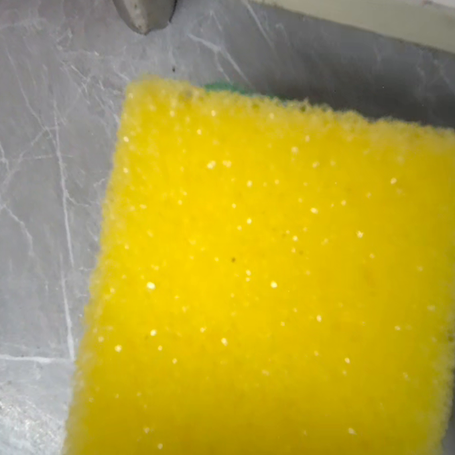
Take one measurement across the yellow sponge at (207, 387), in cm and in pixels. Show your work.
True size ≈ 6.7 cm
Edge pixels: (78, 366), (444, 426)
Apparent size = √((444 - 78)² + (426 - 366)²) = 371 px
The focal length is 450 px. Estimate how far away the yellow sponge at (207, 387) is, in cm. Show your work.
Depth = focal length · true size / apparent size = 450 · 6.7 / 371 = 8.1 cm
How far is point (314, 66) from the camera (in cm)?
17.5
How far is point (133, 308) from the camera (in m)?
0.082
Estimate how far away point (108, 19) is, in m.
0.178
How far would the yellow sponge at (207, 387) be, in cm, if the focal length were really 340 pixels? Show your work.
Depth = focal length · true size / apparent size = 340 · 6.7 / 371 = 6.1 cm
